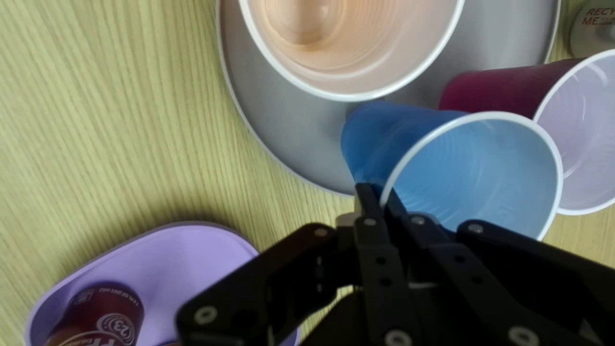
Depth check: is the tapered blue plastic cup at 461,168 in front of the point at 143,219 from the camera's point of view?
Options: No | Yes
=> Yes
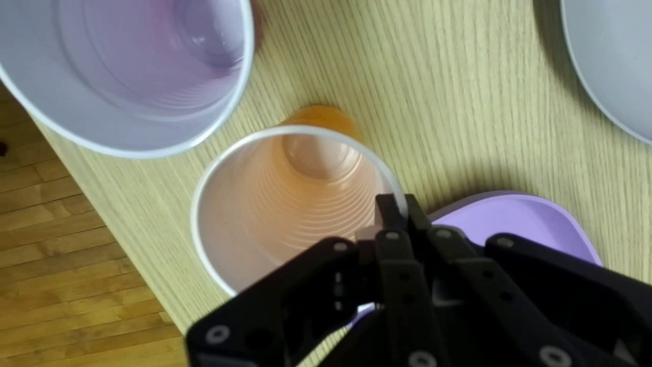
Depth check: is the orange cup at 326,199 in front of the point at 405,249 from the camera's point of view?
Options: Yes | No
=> No
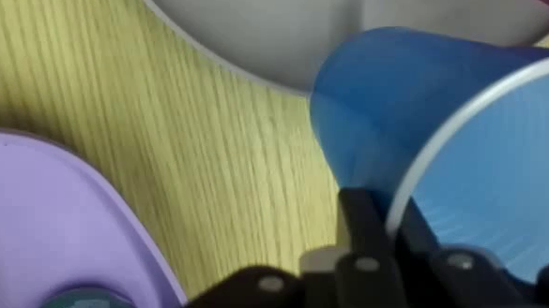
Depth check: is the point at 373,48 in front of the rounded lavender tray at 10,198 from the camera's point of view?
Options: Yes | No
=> Yes
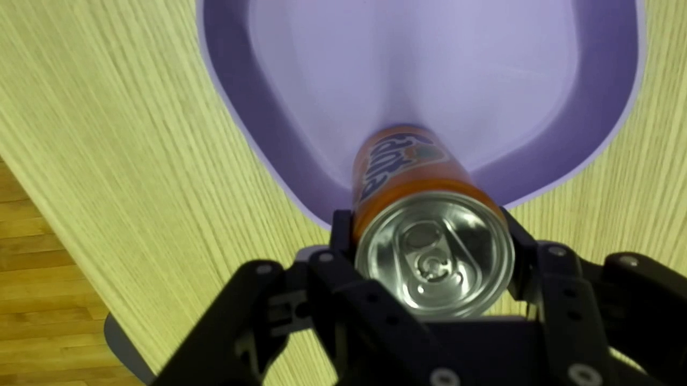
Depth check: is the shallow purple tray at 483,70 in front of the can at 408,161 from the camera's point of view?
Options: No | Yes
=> No
